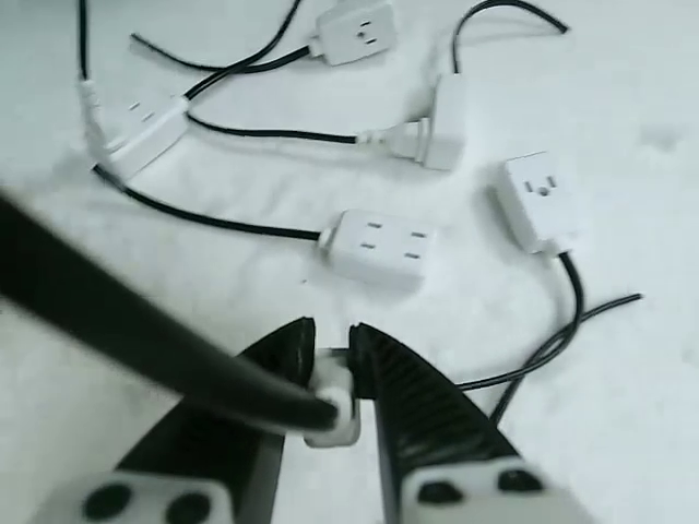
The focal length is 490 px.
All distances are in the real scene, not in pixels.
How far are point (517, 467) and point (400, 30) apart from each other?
1.059 feet

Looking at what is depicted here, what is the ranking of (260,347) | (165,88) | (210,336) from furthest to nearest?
(165,88)
(210,336)
(260,347)

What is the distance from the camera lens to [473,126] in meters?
0.298

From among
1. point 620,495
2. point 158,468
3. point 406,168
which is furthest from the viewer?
point 406,168

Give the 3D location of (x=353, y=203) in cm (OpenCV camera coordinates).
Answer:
(0.5, -2.9, 27.3)

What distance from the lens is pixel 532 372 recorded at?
225mm

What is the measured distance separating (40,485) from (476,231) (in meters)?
0.232

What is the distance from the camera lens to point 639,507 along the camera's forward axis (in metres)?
0.198

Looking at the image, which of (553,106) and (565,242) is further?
(553,106)

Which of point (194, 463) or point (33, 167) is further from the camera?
point (33, 167)

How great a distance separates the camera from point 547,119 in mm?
298

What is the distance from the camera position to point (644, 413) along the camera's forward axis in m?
0.215

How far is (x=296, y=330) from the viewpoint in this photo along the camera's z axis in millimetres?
124

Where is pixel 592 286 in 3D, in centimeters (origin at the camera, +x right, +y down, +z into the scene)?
(12.2, 1.5, 24.5)

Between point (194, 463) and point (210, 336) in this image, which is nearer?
point (194, 463)

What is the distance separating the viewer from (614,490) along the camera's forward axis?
0.201m

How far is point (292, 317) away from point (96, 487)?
16.9cm

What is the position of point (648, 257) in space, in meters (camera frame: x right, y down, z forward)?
(0.154, 0.001, 0.252)

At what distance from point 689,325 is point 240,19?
0.331 metres

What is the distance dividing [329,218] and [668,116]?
0.214 meters

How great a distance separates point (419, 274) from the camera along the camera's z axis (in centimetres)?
23.1

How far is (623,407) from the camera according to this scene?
0.217 m

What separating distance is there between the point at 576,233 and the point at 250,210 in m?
0.167
